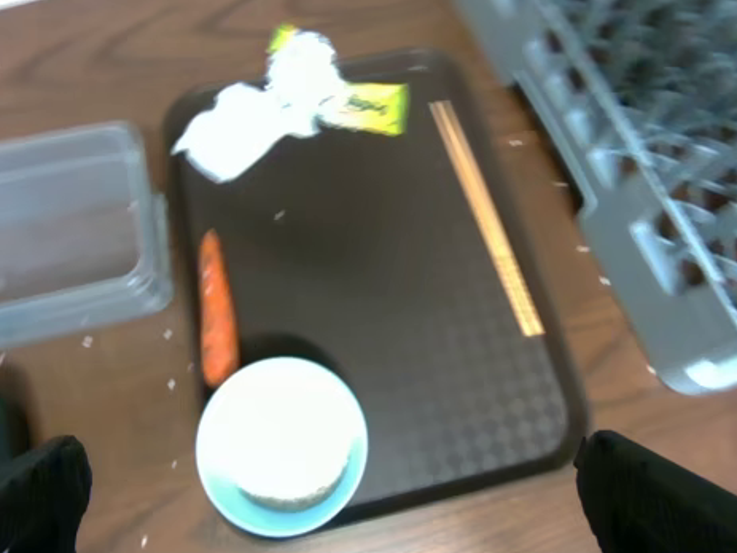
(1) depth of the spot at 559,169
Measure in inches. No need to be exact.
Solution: 20 in.
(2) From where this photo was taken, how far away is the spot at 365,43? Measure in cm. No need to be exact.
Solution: 53 cm.
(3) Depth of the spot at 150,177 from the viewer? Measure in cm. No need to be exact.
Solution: 46 cm.
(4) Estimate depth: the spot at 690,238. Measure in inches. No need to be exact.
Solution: 15 in.
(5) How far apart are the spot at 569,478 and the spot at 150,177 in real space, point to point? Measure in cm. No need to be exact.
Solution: 44 cm.
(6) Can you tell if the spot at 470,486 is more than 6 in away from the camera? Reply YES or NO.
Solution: YES.
